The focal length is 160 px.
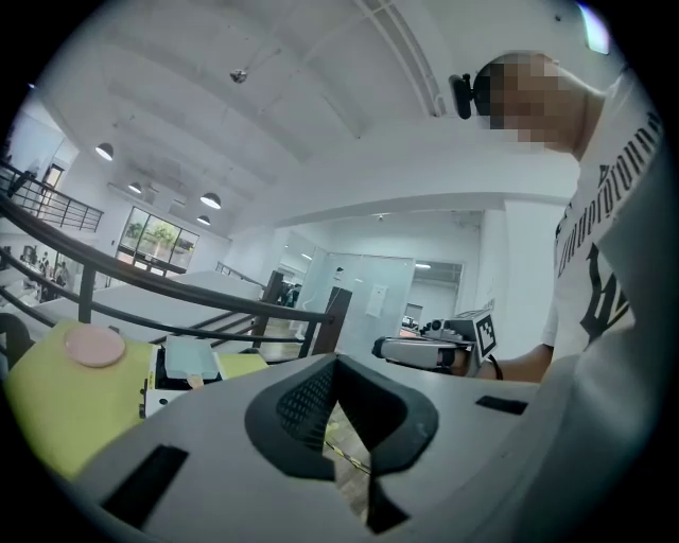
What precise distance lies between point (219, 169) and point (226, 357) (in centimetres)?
593.9

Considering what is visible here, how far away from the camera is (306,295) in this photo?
4.647 m

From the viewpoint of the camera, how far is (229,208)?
6.268 meters

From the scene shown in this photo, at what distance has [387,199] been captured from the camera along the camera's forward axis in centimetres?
147.9

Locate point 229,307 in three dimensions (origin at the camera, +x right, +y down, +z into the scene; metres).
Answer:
(-0.632, 0.203, 0.800)

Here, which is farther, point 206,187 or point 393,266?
point 206,187

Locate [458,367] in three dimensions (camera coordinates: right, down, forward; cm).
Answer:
(17.9, 14.5, 18.7)

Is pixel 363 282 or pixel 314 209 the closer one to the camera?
pixel 314 209

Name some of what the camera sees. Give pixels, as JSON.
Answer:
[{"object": "pan", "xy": [191, 356]}]

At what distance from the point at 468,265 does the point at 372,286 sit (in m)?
2.073

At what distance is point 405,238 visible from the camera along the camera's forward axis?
348.0cm

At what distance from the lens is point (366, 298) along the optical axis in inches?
146.05

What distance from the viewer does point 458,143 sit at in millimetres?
1125

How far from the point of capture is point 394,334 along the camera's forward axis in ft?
10.142

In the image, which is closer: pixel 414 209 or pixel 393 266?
pixel 414 209

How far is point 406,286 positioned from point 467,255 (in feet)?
4.519

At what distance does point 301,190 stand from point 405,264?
261.7cm

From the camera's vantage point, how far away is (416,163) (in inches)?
54.07
